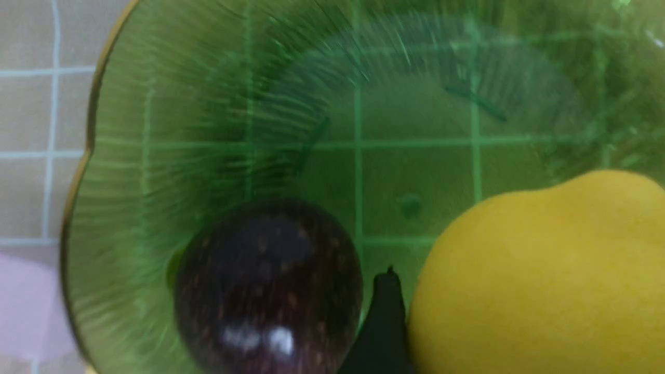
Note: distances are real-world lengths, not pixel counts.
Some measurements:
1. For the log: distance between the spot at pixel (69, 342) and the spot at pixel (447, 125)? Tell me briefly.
About 7.0 inches apart.
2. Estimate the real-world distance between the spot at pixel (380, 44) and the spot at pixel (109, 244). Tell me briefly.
It's about 5.4 inches.
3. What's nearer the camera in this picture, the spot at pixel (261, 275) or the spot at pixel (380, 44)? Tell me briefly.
The spot at pixel (261, 275) is closer.
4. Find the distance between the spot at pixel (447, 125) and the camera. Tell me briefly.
Its depth is about 7.9 inches.
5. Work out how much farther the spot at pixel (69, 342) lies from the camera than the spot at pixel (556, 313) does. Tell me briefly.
Looks like 4.2 inches.
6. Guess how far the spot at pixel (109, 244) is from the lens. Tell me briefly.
7.3 inches or so.
